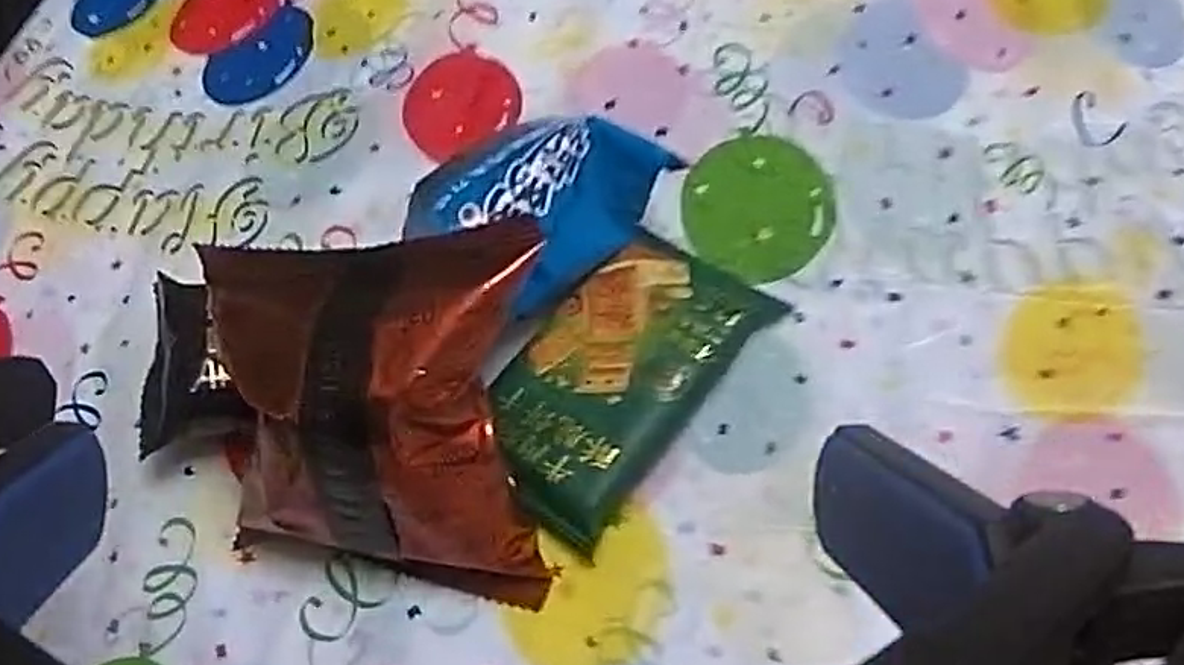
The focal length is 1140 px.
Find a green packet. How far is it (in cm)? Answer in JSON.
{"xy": [638, 345], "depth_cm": 29.1}
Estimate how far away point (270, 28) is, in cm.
43.0
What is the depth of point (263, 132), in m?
0.39
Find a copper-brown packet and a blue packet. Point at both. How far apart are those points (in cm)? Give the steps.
Copper-brown packet: pixel (351, 352), depth ≈ 24.1 cm
Blue packet: pixel (579, 173), depth ≈ 29.8 cm
Gap across the image ≈ 6.6 cm
Depth gap = 29.8 − 24.1 = 5.7 cm
Total distance = √(gap across the image² + depth gap²) = √(6.6² + 5.7²) = 8.7 cm
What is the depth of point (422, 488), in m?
0.25
